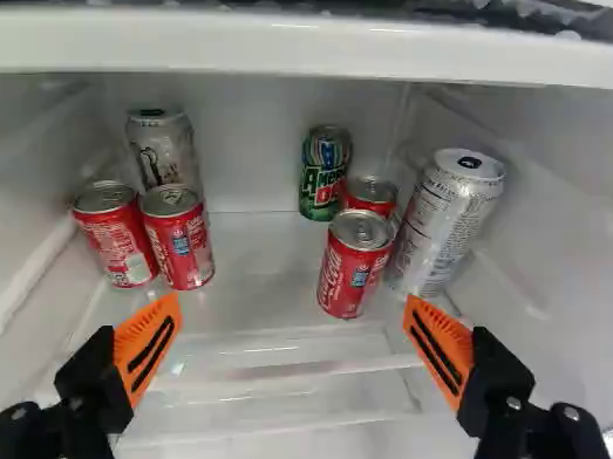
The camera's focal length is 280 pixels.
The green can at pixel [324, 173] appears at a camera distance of 37 cm.
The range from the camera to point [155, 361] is 14 cm.
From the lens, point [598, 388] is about 18 cm away.
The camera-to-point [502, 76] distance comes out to 12 cm.
